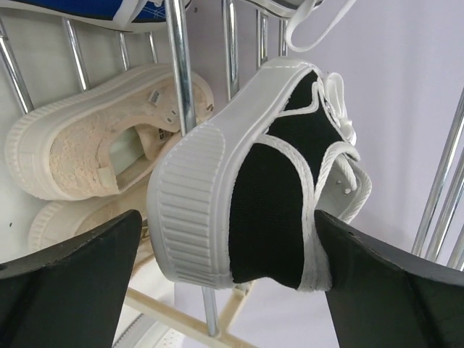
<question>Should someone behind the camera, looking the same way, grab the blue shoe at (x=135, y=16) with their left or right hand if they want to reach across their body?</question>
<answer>right</answer>
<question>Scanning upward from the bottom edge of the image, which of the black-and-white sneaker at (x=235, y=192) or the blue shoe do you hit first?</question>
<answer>the black-and-white sneaker</answer>
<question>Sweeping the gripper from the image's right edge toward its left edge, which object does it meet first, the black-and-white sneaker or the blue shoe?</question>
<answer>the black-and-white sneaker</answer>
